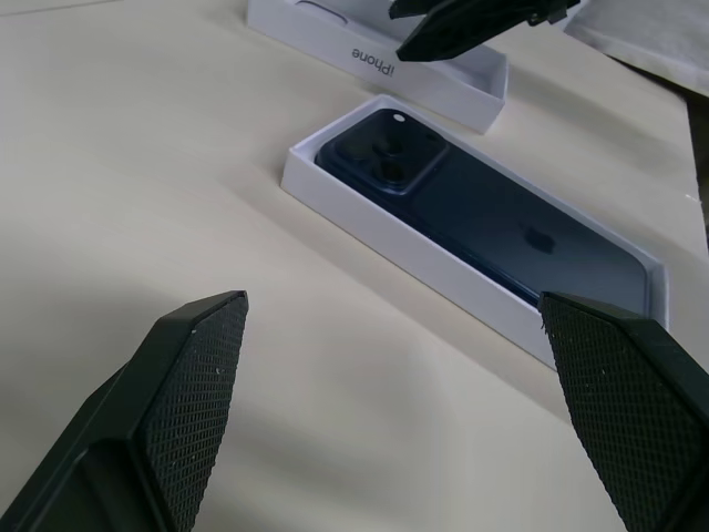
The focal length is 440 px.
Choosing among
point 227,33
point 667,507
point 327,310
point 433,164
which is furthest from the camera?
point 227,33

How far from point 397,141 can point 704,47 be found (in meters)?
0.539

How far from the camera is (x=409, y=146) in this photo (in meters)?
0.208

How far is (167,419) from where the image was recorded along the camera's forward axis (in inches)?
2.42

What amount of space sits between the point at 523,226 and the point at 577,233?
3.4cm

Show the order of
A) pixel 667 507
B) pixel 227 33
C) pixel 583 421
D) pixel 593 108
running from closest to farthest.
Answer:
pixel 667 507 < pixel 583 421 < pixel 227 33 < pixel 593 108

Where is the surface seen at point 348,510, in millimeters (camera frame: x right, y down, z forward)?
(-1, 64, 112)

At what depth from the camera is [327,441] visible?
12.1 cm

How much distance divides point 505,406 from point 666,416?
0.097 m

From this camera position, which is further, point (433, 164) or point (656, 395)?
point (433, 164)

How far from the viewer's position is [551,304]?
0.097 metres

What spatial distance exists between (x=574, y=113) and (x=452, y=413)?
1.107 ft

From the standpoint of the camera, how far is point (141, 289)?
0.133 meters

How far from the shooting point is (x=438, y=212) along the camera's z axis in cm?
18.3

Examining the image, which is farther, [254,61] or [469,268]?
[254,61]

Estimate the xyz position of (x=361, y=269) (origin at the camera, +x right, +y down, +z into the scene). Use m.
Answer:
(0.003, 0.002, 0.174)

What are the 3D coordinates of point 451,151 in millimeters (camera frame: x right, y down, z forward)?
(49, -58, 221)

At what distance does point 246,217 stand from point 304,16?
16.4 centimetres

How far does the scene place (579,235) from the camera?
0.210 meters

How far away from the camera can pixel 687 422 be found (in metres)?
0.057

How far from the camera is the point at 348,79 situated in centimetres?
27.6

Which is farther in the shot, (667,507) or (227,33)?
(227,33)

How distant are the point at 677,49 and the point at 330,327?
625 millimetres
